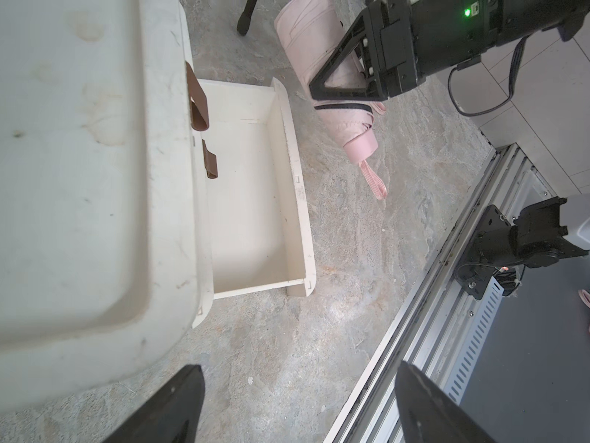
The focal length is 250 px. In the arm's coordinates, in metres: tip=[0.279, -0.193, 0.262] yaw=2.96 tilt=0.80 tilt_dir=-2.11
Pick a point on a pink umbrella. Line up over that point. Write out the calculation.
Pink umbrella: pixel (307, 23)
Where the gripper would land: (236, 325)
Error right in the image ≈ 0.037 m
Error up in the image ≈ 0.283 m
Image right, in the arm's axes = (cos(yaw), sin(yaw)) = (cos(2.96), sin(2.96)) = (-0.984, 0.181)
Image up, in the arm's axes = (-sin(yaw), cos(yaw)) = (-0.181, -0.984)
Move = error right × image right + error up × image up = 0.037 × (-0.984, 0.181) + 0.283 × (-0.181, -0.984) = (-0.088, -0.272) m
Goal = tip + move = (0.279, -0.193) + (-0.088, -0.272) = (0.191, -0.465) m
Distance to move = √((-0.088)² + (-0.272)²) = 0.286 m
Lined up to begin with (within 0.02 m)? 0.286 ≥ 0.02, so no
